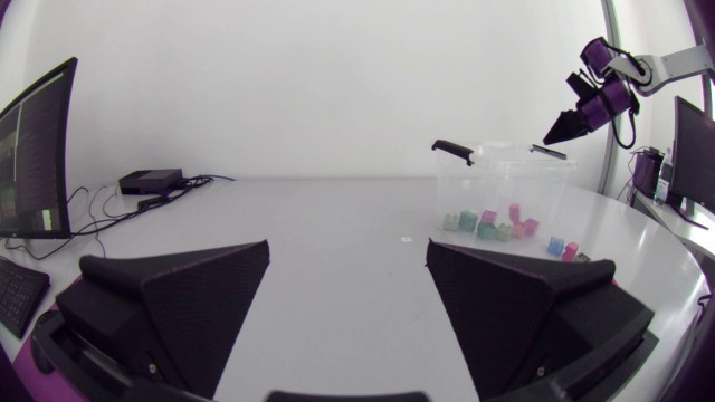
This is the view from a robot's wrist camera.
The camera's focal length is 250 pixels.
With the spot at pixel (x=454, y=385) set to zero depth, the spot at pixel (x=342, y=271) sits at 19.7 centimeters.
In the real scene, the spot at pixel (x=454, y=385) and the spot at pixel (x=467, y=154) are separated by 30.4 centimeters, point to point.
Between the spot at pixel (x=222, y=20) and the spot at pixel (x=467, y=154), the one lying at greater depth is the spot at pixel (x=222, y=20).
From where the picture was taken, the spot at pixel (x=174, y=15) is about 59.5 centimeters away.
Out of the spot at pixel (x=394, y=89) and the spot at pixel (x=286, y=203), closest to the camera is the spot at pixel (x=286, y=203).
distance from the spot at pixel (x=222, y=20) to the spot at pixel (x=394, y=89) is roughly 60.9 centimeters
As the crow flies, the spot at pixel (x=286, y=203) to the spot at pixel (x=342, y=271) is 29.8 centimeters.
